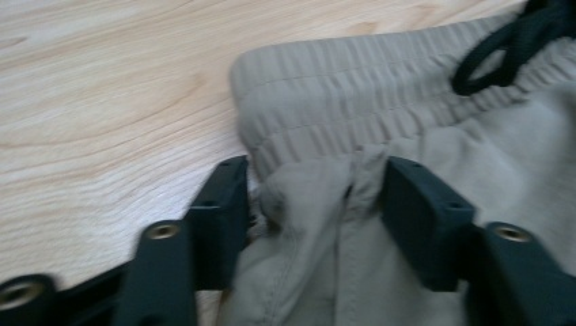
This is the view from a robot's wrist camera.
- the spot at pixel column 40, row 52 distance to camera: 14.4 centimeters
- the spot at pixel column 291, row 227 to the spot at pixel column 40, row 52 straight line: 15.4 centimeters
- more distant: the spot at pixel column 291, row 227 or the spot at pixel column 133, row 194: The spot at pixel column 133, row 194
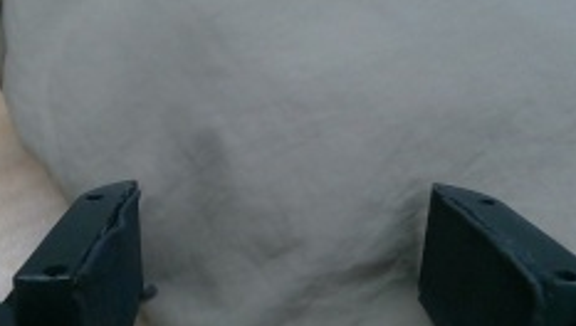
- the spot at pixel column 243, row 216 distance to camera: 10.0 centimeters
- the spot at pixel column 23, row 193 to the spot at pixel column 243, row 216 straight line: 7.6 centimeters
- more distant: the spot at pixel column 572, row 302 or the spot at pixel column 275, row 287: The spot at pixel column 275, row 287
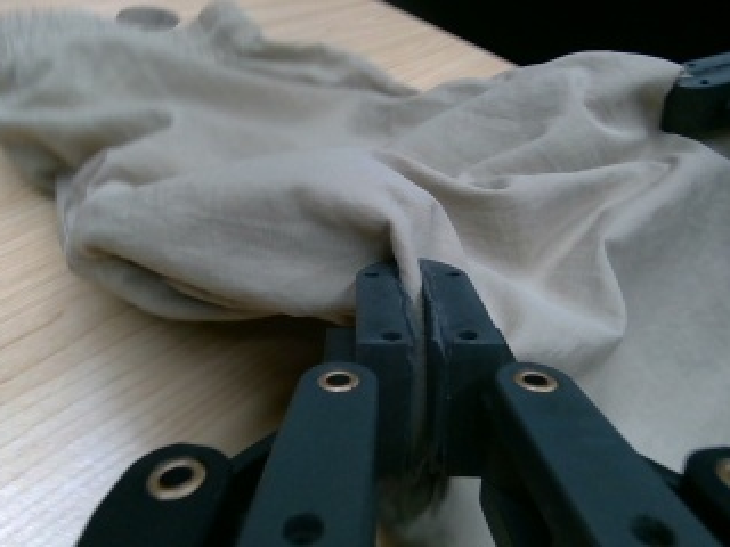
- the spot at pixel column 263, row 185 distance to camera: 13.3 centimeters
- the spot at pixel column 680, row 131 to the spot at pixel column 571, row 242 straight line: 8.5 centimeters
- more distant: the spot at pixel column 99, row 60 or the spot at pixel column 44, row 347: The spot at pixel column 99, row 60
